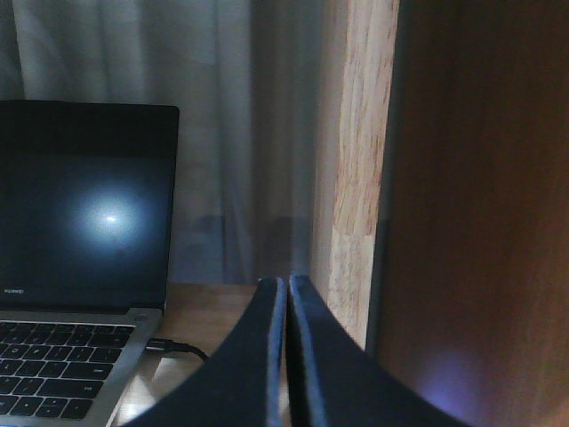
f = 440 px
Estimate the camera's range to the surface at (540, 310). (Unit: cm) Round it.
32cm.
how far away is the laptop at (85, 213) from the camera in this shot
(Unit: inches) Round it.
Somewhere near 19in.
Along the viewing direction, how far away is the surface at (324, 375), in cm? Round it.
I'd say 7cm.
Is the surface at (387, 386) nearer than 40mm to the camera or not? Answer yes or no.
No
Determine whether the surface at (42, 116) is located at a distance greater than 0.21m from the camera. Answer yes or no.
Yes
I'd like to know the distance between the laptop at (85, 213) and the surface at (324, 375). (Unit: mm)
The distance is about 467mm.
